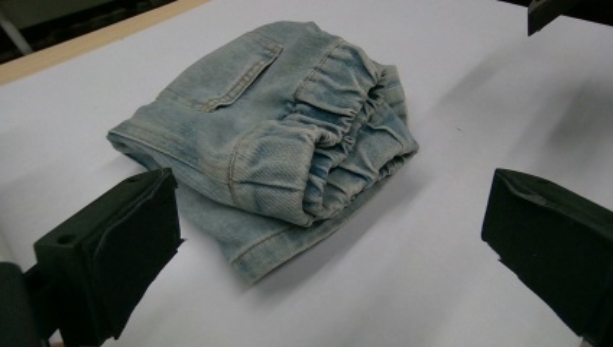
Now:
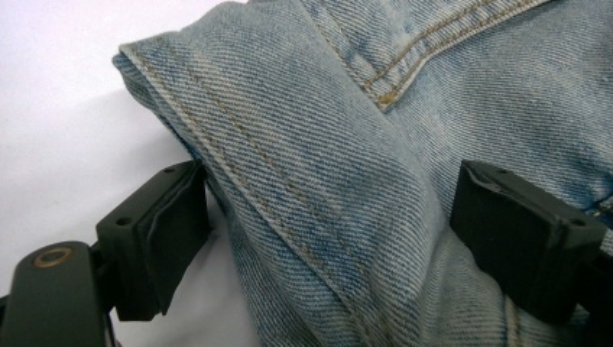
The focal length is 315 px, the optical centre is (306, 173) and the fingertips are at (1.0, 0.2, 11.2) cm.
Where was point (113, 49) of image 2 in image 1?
[106, 133]
